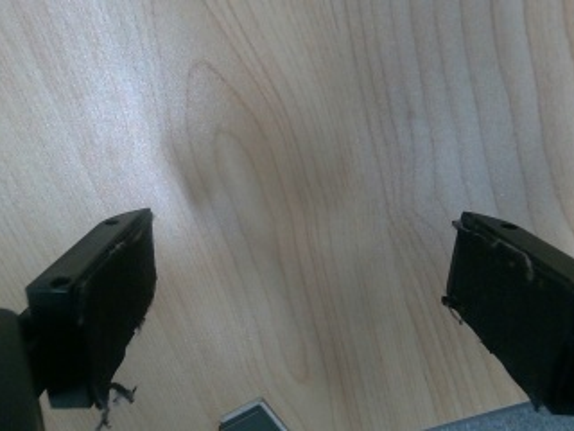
Can you tell how far the spot at (121, 230) is from the camera?
8 cm.

How far are the spot at (121, 230) and the spot at (210, 313) from each other?
7 cm.

Report the depth value at the spot at (269, 58).
12 cm.

